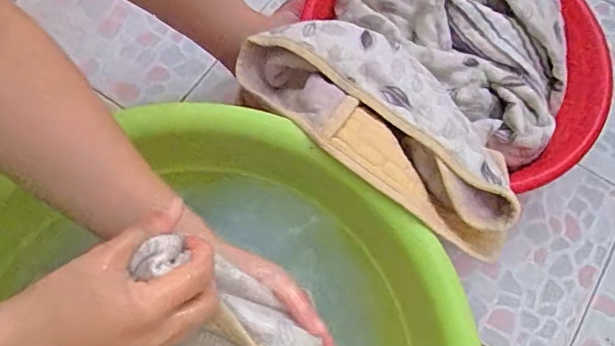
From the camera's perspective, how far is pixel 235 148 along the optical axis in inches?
20.06

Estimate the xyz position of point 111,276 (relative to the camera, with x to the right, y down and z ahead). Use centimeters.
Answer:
(-12.3, 6.5, 32.2)

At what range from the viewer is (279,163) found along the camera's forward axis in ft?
1.66

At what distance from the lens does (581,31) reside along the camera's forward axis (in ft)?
2.01

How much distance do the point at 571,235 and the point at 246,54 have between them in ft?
1.57

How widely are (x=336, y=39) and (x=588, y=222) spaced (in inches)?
16.68

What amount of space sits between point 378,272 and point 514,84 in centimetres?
27.6

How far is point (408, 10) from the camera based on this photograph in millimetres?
613

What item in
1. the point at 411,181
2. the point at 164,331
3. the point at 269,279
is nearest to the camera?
the point at 164,331

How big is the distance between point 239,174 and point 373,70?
0.17 meters

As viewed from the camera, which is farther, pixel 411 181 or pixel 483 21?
pixel 483 21

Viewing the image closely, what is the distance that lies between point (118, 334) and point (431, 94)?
364 millimetres

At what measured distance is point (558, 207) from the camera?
683mm

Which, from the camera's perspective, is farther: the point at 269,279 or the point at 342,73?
the point at 342,73

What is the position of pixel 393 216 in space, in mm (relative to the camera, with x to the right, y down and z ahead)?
(79, 40, 473)

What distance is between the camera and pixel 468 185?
0.48m

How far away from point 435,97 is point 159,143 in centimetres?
28.4

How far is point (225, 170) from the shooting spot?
52.9 cm

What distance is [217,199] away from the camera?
1.782ft

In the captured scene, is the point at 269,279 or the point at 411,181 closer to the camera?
the point at 269,279

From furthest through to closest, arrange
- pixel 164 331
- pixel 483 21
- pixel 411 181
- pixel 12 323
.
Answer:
1. pixel 483 21
2. pixel 411 181
3. pixel 164 331
4. pixel 12 323

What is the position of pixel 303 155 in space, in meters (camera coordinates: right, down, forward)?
(-0.004, -0.017, 0.488)

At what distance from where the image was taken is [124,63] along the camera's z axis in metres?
0.74
